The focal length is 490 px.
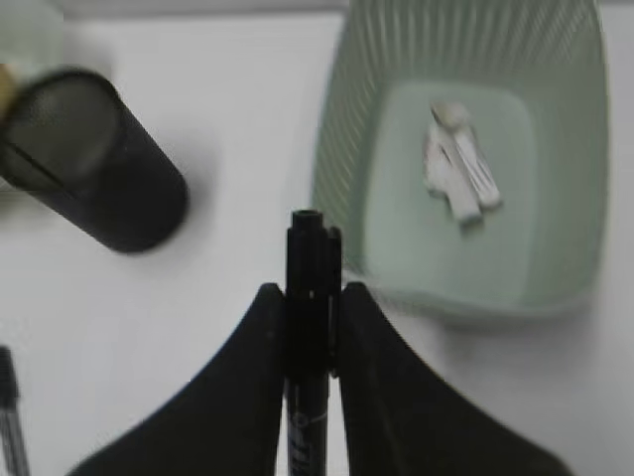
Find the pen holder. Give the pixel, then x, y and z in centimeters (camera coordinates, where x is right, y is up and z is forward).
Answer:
(90, 160), at (-13.2, 4.5, 28.6)

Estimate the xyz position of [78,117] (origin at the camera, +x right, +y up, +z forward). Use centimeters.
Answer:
(-14.3, 7.2, 29.3)

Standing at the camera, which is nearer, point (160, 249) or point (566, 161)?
point (566, 161)

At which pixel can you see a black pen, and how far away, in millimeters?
(309, 329), 114 millimeters

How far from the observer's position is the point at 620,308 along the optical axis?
0.972ft

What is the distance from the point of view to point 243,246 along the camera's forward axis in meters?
0.338

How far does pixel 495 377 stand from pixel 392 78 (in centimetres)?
21.5

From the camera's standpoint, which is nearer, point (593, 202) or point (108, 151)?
point (593, 202)

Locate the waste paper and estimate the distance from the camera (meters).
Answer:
(458, 172), 0.310 meters

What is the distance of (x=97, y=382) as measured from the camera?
0.322 meters

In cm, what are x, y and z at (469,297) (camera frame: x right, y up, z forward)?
(9.5, -3.7, 30.6)

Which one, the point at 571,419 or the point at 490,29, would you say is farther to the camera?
the point at 490,29

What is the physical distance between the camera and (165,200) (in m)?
0.334

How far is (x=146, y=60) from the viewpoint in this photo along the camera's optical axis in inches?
15.43

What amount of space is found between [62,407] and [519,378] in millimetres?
285

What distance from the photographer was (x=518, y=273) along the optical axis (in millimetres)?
307

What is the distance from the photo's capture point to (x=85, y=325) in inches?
13.18

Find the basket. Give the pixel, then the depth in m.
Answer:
(556,288), 0.275 m

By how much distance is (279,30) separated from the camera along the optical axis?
38.7 centimetres

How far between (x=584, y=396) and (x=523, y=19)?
23.4 centimetres

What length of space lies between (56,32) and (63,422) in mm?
308
